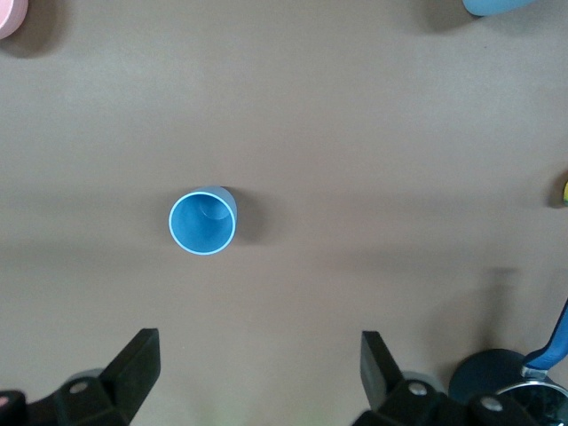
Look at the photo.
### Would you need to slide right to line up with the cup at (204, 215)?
no

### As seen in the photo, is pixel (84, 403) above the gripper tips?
no

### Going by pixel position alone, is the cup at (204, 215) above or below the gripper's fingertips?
above

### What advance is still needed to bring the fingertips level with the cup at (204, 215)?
0.347 m

